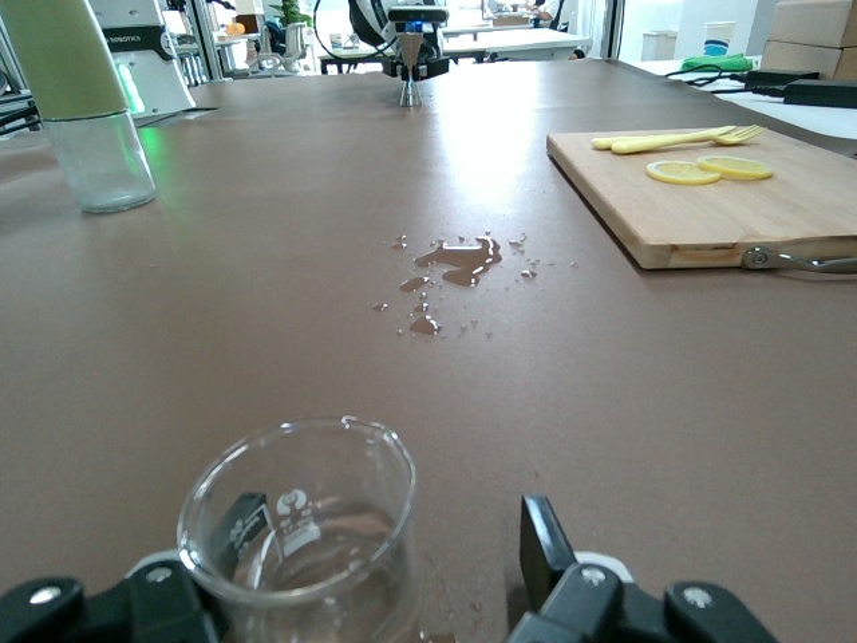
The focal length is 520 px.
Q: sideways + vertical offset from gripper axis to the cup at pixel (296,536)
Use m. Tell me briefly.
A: 0.030 meters to the left and 0.003 meters down.
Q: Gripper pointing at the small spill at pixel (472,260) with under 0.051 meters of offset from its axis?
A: No
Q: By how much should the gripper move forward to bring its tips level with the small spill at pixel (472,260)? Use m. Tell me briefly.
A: 0.193 meters ahead.
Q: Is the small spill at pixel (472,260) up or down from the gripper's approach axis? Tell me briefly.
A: The gripper should go up.
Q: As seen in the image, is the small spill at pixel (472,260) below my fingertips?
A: No.
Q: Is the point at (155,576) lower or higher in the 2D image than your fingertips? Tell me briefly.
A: In the 2D image, the point at (155,576) appears lower than the fingertips.
